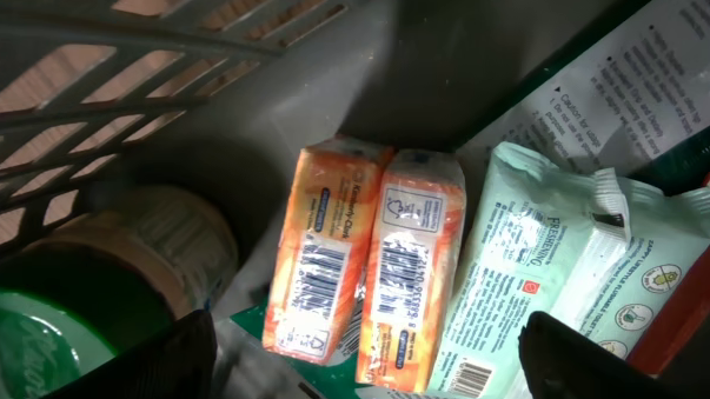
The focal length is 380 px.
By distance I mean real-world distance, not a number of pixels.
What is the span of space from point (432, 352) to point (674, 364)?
138mm

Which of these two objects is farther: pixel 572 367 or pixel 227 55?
pixel 227 55

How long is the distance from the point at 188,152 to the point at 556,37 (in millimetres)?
158

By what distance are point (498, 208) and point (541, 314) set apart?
5.5cm

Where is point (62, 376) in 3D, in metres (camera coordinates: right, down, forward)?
(-0.088, 0.053, 0.117)

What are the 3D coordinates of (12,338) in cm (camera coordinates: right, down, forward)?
(-10.0, 4.0, 11.3)

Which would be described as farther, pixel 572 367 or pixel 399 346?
pixel 399 346

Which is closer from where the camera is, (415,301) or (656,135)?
(415,301)

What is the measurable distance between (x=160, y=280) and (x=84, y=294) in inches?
0.96

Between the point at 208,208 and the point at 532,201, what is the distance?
0.14 meters

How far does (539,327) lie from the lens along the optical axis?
8.3 cm

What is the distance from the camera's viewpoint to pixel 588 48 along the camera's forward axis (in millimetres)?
134

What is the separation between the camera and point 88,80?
8.1 cm

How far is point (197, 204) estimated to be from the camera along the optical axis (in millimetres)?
172

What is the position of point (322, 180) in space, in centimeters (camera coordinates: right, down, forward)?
(-1.0, -0.6, 11.4)

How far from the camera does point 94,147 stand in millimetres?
135

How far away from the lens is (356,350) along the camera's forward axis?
0.622ft

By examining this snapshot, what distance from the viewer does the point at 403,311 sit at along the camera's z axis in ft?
0.38

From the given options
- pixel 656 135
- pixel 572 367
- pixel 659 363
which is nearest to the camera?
pixel 572 367

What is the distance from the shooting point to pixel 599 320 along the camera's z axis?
0.14m

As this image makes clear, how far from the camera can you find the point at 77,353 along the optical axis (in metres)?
0.11

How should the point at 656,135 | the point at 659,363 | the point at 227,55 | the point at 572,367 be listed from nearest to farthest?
the point at 572,367 → the point at 227,55 → the point at 656,135 → the point at 659,363
